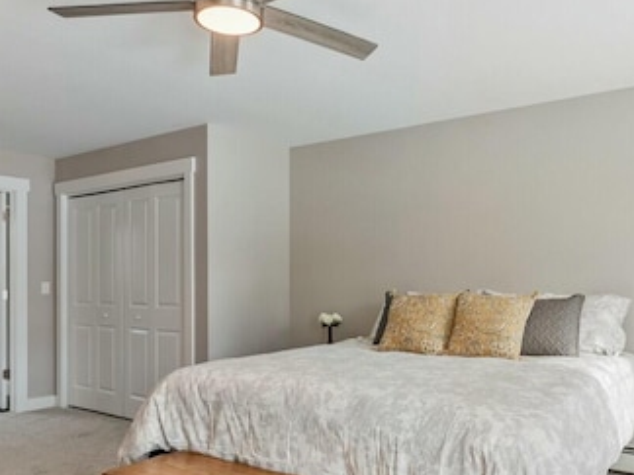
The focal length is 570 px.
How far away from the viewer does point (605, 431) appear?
198 centimetres

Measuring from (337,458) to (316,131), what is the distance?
3076 millimetres

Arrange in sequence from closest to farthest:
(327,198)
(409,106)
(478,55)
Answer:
(478,55) → (409,106) → (327,198)

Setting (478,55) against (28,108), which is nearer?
(478,55)

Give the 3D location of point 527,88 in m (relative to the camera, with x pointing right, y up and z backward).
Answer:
(1.28, 0.89, -3.45)

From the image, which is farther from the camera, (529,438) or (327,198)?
(327,198)

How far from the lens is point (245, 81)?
3.54 m

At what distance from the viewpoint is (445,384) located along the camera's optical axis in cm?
211

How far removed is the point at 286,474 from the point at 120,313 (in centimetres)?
335

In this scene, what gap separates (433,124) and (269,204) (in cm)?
151

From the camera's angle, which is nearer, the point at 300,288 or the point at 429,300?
the point at 429,300

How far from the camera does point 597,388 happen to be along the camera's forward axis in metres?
2.18

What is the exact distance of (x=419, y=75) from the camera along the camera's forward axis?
3.33 m

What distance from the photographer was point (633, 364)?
2886 millimetres

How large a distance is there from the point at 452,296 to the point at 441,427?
1643 mm

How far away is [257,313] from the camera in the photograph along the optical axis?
465 cm

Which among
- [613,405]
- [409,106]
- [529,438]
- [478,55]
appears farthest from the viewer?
[409,106]

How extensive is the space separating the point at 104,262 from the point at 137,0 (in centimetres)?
301

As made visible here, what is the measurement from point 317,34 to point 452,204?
1987 millimetres

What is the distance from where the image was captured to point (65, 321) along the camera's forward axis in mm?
5510

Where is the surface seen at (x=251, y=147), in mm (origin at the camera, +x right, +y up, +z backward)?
(-485, 686, -4758)

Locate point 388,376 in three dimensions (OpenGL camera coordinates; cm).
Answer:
(30, -58, -230)

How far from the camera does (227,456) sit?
2.27 m
